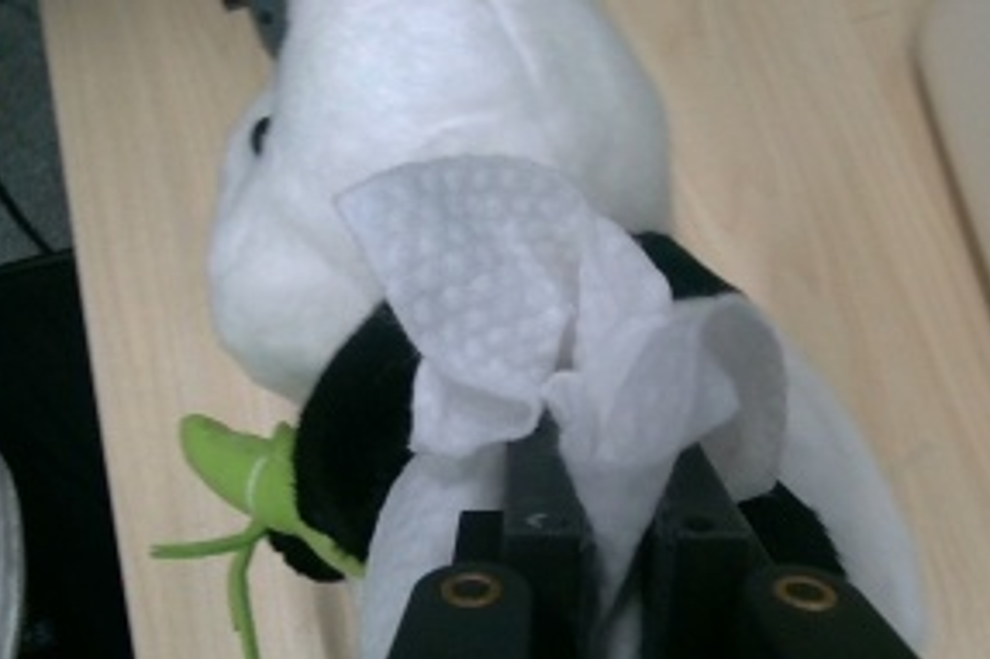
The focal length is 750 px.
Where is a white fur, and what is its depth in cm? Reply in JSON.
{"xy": [432, 77], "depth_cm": 14.3}
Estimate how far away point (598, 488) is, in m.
0.089
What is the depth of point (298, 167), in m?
0.150
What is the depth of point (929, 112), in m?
0.295
